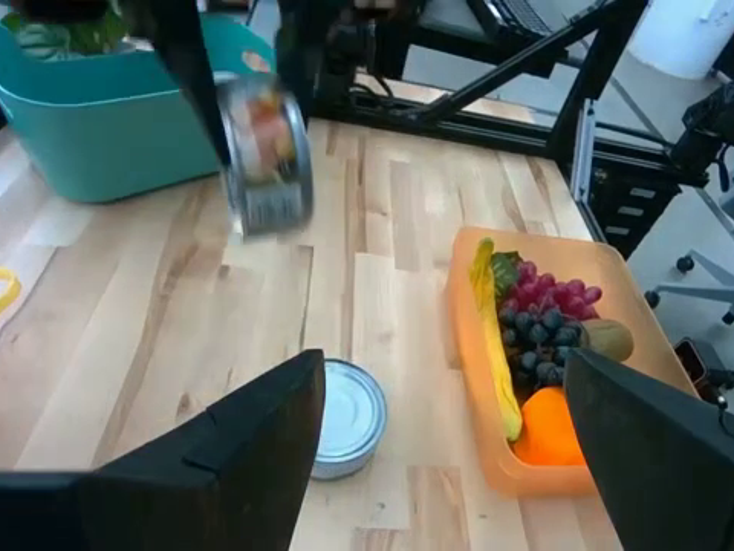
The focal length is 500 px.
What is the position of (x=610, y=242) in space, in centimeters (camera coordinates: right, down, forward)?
(45.9, -6.2, 89.9)

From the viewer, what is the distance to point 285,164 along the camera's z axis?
0.234m

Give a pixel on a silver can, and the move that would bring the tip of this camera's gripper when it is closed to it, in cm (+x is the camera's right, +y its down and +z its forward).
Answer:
(343, 417), offset (-3.5, 8.3, 25.4)

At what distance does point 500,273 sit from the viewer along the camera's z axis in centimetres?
47.7

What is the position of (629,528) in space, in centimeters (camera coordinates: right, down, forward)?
(4.4, 4.2, 7.9)

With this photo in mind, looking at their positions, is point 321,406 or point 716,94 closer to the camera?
point 321,406

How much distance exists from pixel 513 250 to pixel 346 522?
306 millimetres

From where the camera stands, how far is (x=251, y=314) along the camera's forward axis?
45.8cm

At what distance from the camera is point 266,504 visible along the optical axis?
0.074 m

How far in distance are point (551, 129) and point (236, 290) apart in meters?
0.603

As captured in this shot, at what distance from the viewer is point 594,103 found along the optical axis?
28.41 inches

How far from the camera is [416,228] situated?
0.594 m

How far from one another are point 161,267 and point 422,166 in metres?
0.379

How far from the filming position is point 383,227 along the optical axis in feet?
1.911

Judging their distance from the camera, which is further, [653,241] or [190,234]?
[653,241]

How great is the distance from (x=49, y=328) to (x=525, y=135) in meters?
0.690

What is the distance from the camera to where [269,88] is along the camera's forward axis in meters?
0.239

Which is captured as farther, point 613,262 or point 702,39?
point 702,39
